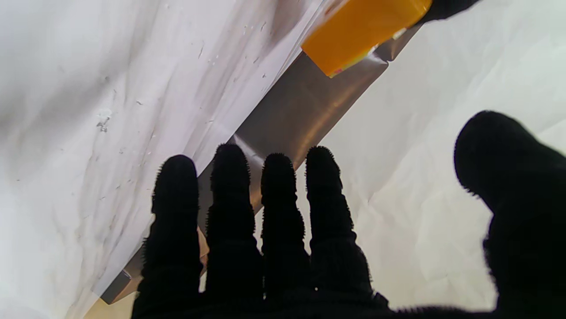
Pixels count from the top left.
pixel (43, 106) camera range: 0.152 metres
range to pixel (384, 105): 0.608 metres
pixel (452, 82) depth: 0.605 metres
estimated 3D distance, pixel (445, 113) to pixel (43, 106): 0.725 metres
